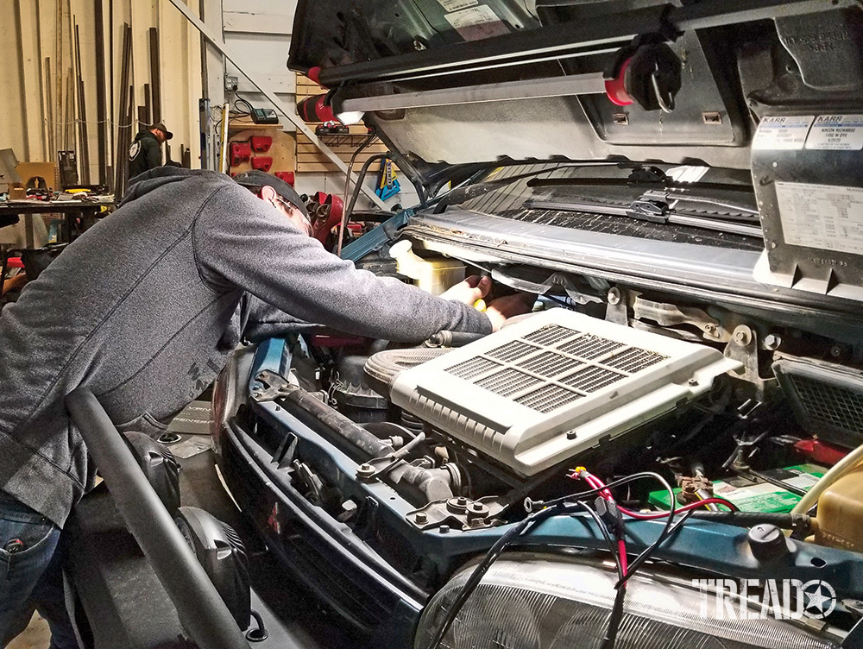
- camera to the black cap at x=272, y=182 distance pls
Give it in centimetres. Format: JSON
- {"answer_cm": 322.4}
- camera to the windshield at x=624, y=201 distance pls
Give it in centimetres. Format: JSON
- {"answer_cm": 313.3}
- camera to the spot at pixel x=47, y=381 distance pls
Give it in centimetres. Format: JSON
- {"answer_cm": 269.5}
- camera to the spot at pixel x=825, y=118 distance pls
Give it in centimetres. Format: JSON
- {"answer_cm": 227.8}
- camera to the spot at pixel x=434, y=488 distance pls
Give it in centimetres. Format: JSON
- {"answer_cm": 237.1}
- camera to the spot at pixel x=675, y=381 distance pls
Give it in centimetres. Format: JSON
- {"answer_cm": 243.7}
